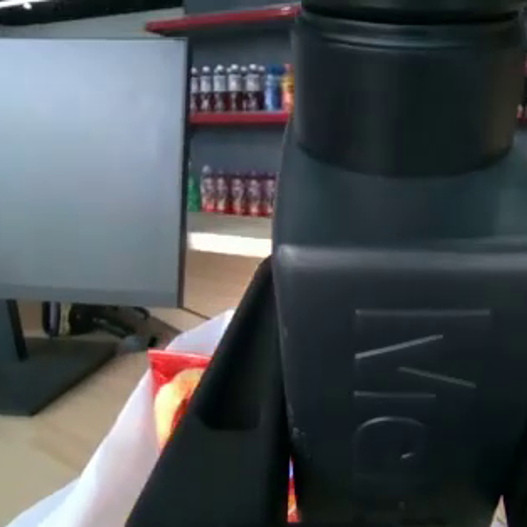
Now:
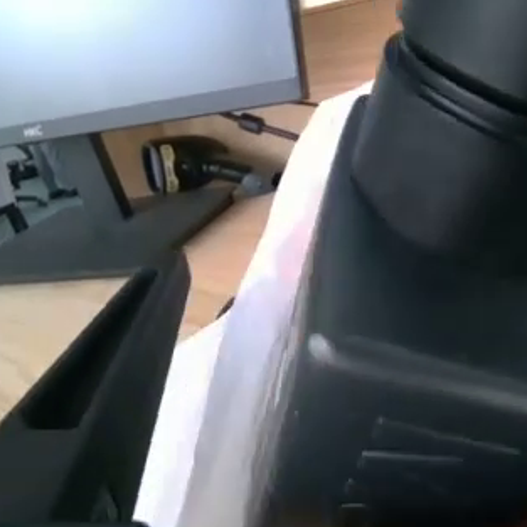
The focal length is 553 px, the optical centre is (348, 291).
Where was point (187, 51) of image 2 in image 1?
[101, 258]
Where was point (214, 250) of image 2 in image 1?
[90, 401]
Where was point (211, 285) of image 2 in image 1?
[85, 433]
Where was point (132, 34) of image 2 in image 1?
[61, 237]
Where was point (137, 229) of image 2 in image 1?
[28, 371]
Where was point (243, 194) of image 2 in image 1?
[123, 349]
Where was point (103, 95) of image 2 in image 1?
[28, 273]
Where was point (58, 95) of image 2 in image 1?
out of view
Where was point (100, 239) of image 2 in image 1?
out of view
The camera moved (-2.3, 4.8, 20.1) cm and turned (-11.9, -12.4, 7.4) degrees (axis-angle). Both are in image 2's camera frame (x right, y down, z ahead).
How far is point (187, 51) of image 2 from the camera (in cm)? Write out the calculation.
Same point in image 1: (101, 258)
Lens distortion: small
Without the rotation = (101, 258) rotated by (11.9, 12.4, -7.4) degrees = (220, 170)
Disparity in y = 170 - 51 = 119 px
Pixels from centre = 170 - 291 = -121 px
Depth = (focal length * move down - pixels from centre * move ahead) / disparity = (553 * 4.8 - (-121) * 20.1) / 119 = (2654.4 - (-2432.1)) / 119 = 5086.5 / 119 = 42.7 cm
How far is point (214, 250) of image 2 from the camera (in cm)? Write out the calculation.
Same point in image 1: (90, 401)
Lens distortion: small
Without the rotation = (90, 401) rotated by (11.9, 12.4, -7.4) degrees = (236, 303)
Disparity in y = 303 - 250 = 53 px
Pixels from centre = 303 - 291 = 12 px
Depth = (focal length * move down - pixels from centre * move ahead) / disparity = (553 * 4.8 - 12 * 20.1) / 53 = (2654.4 - 241.2) / 53 = 2413.2 / 53 = 45.5 cm
